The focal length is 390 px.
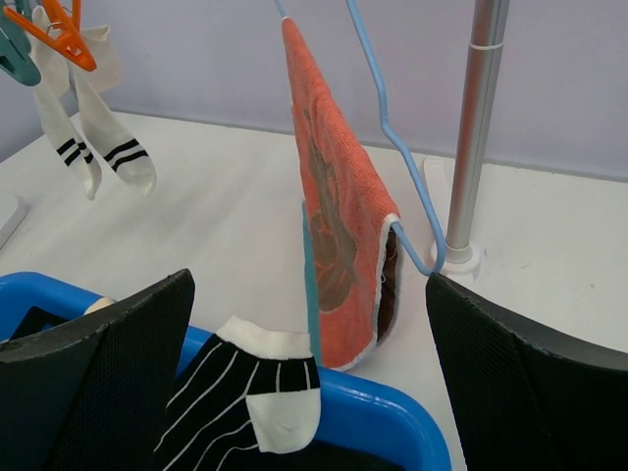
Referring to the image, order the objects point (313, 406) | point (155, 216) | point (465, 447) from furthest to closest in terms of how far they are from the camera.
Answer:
point (155, 216) > point (313, 406) > point (465, 447)

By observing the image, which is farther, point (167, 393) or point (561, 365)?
point (167, 393)

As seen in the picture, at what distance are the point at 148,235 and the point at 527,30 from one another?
0.56 metres

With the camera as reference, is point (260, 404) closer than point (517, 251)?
Yes

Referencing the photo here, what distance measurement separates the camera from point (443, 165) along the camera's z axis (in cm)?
58.2

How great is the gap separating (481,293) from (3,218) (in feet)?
2.16

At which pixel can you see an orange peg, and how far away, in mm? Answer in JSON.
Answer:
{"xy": [75, 48], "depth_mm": 283}

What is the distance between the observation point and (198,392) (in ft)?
0.78

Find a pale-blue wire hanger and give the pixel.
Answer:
[385, 124]

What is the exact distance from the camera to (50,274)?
1.631 ft

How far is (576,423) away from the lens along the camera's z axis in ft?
0.21

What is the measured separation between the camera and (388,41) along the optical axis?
1.764 ft

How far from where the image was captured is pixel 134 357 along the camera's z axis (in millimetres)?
101

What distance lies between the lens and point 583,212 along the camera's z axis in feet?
1.63

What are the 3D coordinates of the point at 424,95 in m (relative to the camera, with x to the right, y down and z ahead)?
(0.163, -0.208, 0.572)

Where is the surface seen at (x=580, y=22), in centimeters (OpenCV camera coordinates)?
(31.1, -25.0, 44.7)

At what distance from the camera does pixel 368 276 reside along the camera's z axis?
26.9cm

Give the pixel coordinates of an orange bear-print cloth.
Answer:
[339,226]

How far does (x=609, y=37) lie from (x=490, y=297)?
33.9cm

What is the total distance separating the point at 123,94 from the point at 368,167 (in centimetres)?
77.7
